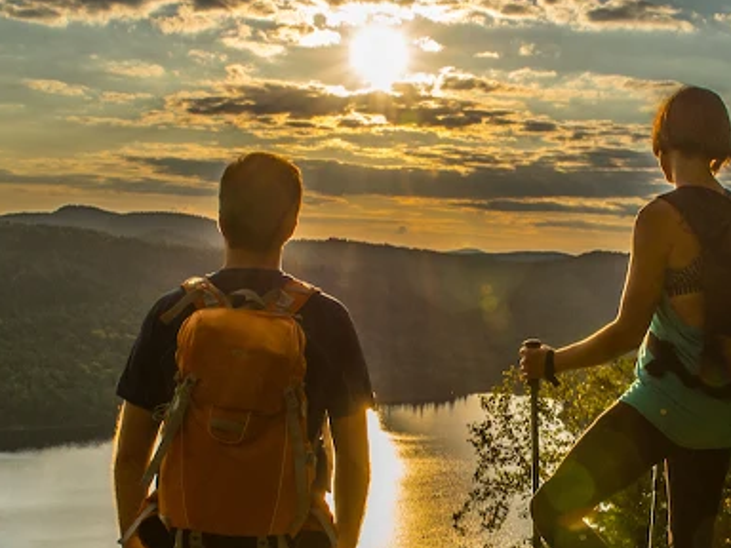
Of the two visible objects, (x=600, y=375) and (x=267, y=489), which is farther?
(x=600, y=375)

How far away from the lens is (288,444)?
3103 mm

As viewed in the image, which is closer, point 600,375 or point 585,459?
point 585,459

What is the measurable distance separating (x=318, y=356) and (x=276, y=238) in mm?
307

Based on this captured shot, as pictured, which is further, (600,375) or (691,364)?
(600,375)

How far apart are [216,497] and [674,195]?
144 centimetres

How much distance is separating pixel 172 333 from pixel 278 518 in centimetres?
52

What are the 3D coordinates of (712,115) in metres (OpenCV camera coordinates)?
(0.97, -0.44, 3.54)

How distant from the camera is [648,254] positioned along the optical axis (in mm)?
3373

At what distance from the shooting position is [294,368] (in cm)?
305

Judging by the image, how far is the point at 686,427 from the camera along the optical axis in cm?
350

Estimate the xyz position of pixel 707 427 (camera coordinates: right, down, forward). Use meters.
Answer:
(0.94, 0.42, 3.50)

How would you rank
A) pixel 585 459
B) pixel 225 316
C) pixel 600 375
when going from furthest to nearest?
1. pixel 600 375
2. pixel 585 459
3. pixel 225 316

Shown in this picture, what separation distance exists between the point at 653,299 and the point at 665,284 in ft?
0.20

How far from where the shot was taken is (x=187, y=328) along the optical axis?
3045 mm

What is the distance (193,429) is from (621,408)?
125cm

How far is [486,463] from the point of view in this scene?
39693mm

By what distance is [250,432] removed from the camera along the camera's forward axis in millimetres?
3074

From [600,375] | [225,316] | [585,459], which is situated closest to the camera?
[225,316]

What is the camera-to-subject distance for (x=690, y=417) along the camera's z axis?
11.4 ft

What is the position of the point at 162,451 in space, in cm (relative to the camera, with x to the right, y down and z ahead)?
(-47, 41, 307)

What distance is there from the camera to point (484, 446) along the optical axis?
4001 centimetres

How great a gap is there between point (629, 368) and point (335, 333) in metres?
31.2
